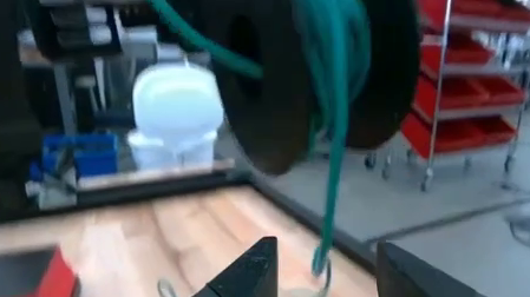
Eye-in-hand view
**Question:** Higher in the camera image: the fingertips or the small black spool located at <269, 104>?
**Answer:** The small black spool located at <269, 104>.

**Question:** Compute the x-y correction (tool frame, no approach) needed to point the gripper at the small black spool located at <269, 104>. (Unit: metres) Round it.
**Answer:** Left by 0.02 m and up by 0.04 m.

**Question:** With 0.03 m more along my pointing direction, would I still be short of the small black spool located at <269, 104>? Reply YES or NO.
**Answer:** NO.

